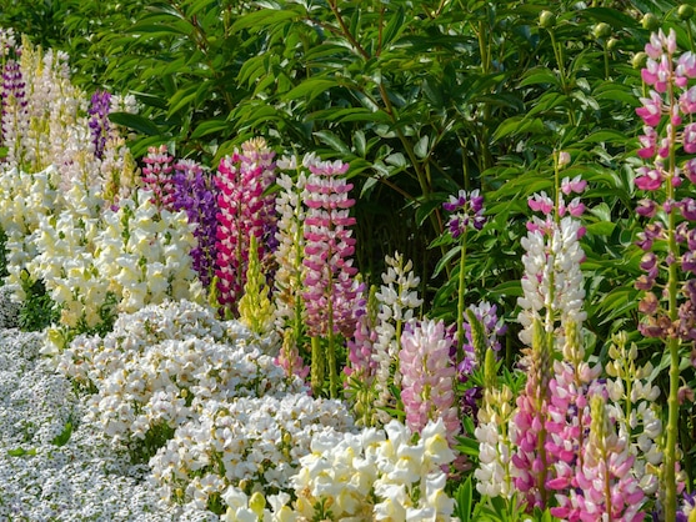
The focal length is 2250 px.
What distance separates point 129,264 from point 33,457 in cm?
248

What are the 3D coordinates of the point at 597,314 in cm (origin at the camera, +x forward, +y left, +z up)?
(750, -83, -18)

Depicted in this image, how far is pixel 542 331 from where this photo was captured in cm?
474

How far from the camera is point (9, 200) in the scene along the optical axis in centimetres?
1090

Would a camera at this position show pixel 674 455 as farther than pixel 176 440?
No

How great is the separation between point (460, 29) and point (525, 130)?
1.63m

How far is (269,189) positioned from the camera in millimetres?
9518

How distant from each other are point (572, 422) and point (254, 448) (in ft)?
4.80

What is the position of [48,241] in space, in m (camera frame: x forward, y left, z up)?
(9.50, 1.26, 0.08)

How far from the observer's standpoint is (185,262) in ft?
30.1

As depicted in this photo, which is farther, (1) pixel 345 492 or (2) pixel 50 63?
(2) pixel 50 63

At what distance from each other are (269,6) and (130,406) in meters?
2.99

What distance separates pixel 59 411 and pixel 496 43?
302 centimetres

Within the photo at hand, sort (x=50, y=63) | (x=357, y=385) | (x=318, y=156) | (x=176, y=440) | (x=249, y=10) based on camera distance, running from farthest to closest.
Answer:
(x=50, y=63), (x=249, y=10), (x=318, y=156), (x=357, y=385), (x=176, y=440)

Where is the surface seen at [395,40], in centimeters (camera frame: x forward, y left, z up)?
(859, -18, 84)

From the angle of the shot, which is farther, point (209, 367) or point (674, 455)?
point (209, 367)

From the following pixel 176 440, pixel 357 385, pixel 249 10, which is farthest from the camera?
pixel 249 10

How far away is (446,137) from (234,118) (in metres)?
0.99

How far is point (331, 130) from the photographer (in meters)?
10.7

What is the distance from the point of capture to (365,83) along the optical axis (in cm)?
943

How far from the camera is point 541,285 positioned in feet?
18.1

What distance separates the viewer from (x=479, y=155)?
992cm

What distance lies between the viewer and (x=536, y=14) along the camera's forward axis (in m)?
8.67
